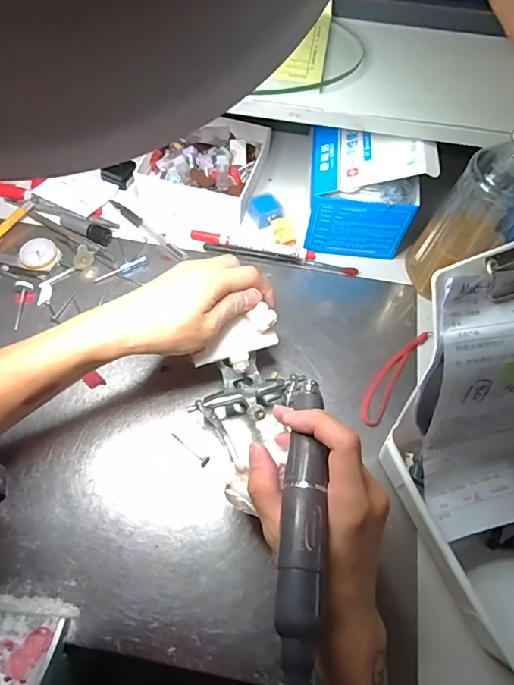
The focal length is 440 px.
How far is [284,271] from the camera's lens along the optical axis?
0.472m

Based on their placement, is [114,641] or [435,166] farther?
[435,166]

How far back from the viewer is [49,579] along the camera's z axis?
32.7cm

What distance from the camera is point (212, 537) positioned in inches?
13.64

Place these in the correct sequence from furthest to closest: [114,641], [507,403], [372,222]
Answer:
[372,222], [114,641], [507,403]

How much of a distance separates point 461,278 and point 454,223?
0.581ft

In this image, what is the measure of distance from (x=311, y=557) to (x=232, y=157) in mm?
433

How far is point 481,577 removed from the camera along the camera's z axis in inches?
15.14

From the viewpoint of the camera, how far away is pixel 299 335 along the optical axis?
0.435m

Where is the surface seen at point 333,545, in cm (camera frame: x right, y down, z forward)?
(4.3, 11.5, 25.1)

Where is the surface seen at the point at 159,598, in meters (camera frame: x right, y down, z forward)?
(-0.073, 0.191, 0.325)

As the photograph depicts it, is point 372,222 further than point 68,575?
Yes

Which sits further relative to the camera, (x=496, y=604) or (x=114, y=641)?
(x=496, y=604)

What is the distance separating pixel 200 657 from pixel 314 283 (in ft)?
1.122

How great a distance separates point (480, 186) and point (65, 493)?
0.421m

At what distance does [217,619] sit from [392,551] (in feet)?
0.482

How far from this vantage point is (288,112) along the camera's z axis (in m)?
0.395

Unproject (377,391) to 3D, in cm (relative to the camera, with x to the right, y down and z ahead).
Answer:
(11.2, 4.5, 41.5)

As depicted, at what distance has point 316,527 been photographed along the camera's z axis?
245 millimetres

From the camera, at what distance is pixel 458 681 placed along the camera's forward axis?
1.020ft

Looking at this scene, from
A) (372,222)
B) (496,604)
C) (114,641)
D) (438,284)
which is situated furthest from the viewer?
(372,222)

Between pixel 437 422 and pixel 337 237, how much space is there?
244 millimetres

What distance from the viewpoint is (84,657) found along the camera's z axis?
0.334m
